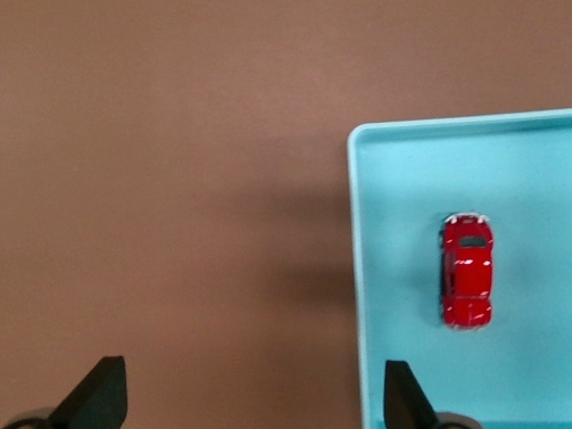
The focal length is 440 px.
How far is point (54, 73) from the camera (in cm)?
45.8
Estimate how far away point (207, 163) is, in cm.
45.2
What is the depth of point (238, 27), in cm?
42.9
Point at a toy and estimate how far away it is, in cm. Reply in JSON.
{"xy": [465, 231], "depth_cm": 40.2}
